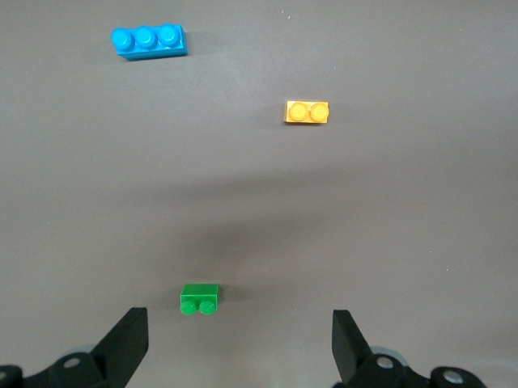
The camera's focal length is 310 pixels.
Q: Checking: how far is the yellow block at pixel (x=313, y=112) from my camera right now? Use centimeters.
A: About 46.0 cm.
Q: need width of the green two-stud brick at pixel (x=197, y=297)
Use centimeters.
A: About 4.5 cm.
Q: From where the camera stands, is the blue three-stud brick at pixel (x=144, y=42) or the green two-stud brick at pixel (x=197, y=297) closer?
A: The blue three-stud brick.
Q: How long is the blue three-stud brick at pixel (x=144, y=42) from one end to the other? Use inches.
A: About 3.7 in.
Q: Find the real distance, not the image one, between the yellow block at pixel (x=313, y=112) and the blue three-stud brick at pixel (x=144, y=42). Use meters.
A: About 0.251 m.
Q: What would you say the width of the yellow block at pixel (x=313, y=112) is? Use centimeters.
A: About 2.9 cm.
